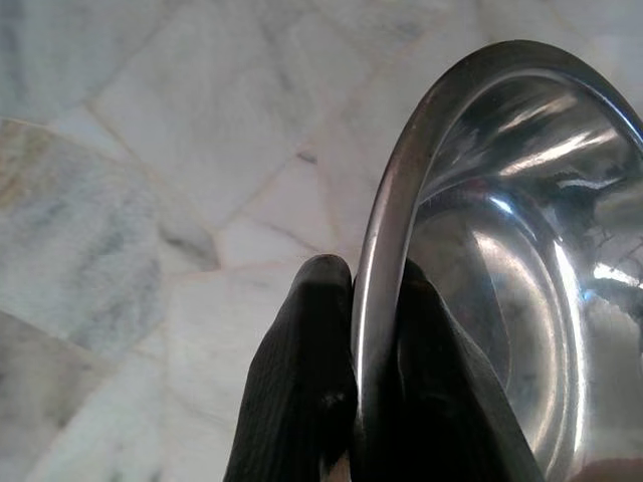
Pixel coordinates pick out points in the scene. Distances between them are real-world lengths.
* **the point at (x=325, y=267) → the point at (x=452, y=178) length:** 0.075 metres
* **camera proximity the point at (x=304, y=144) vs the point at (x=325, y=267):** The point at (x=325, y=267)
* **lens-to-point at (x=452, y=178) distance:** 0.136 metres
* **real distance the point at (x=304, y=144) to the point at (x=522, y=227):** 0.557 metres
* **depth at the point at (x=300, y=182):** 0.682 metres
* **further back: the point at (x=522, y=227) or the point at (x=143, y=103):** The point at (x=143, y=103)
